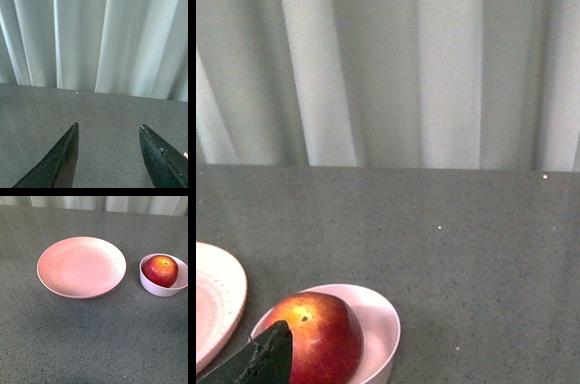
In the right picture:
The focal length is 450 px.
Query: I'm trying to aim at the apple @ column 315, row 342 — tell me the sideways and up/down shift. Answer in mm.
Result: 101 left, 165 down
Query: How far left or right of the fingertips is the bowl @ column 375, row 331? Answer in mm.
Result: 67 left
Query: After a 100 mm push forward along its pointing axis, is the end effector still shy of the bowl @ column 375, row 331?
Result: Yes.
Query: What forward distance along the approach axis separates the fingertips from the apple @ column 315, row 342? Answer in mm.
Result: 169
